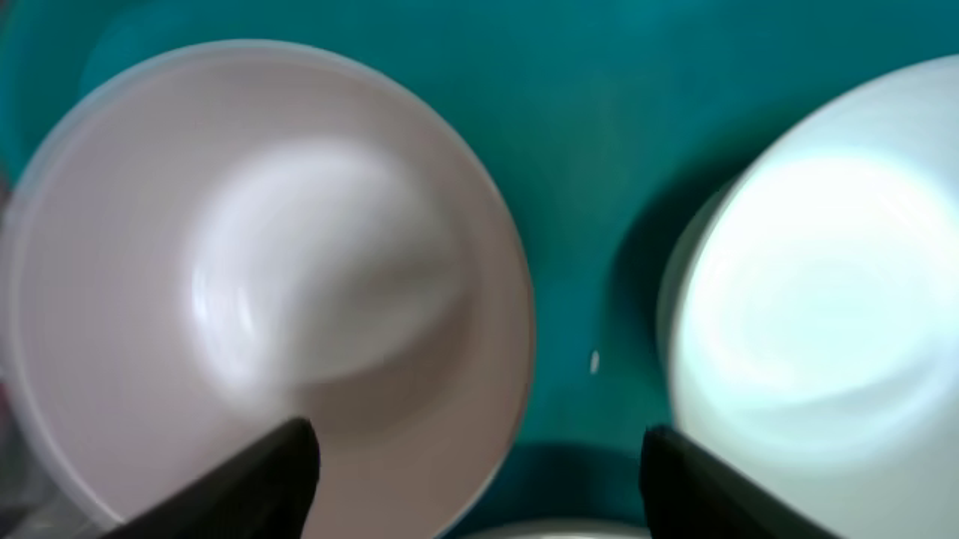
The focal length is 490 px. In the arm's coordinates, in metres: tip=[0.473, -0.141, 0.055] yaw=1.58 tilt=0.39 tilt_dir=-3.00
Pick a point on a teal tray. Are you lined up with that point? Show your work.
Teal tray: at (618, 99)
Where the gripper would land: (485, 376)
Gap right in the picture: about 0.036 m
Gap up in the picture: about 0.080 m
Picture right, in the arm's axes = (cos(yaw), sin(yaw)) = (cos(1.58), sin(1.58)) = (-0.009, 1.000)
Picture up, in the arm's axes = (-sin(yaw), cos(yaw)) = (-1.000, -0.009)
Move = gap right * picture right + gap up * picture up = 0.036 * (-0.009, 1.000) + 0.080 * (-1.000, -0.009) = (-0.080, 0.035) m
Target = tip + move = (0.473, -0.141) + (-0.080, 0.035) = (0.393, -0.106) m
Distance to move = sqrt((-0.080)^2 + 0.035^2) = 0.087 m
Lined up (within 0.02 m)? 0.087 >= 0.02, so no
